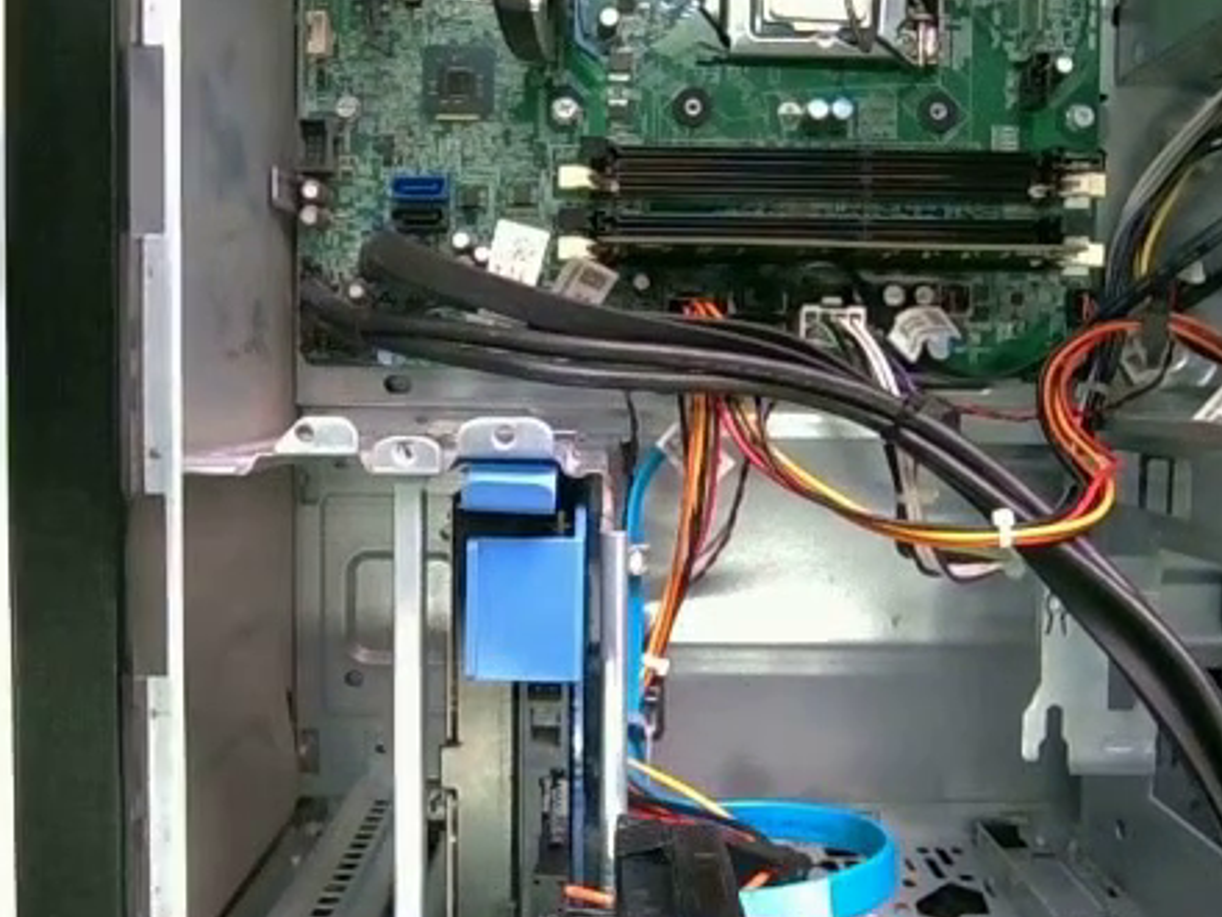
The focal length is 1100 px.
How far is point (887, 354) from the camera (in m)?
0.299
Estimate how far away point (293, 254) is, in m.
0.337
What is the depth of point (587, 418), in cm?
34.9
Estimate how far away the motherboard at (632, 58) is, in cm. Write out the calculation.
Physical size ≈ 24.3 cm
Opposite edges: (302, 55), (1102, 63)
Size in pixels = √((1102 − 302)² + (63 − 55)²) = 800 px
Depth = focal length × physical size ÷ size in pixels = 1100 × 24.3 ÷ 800 = 33.4 cm
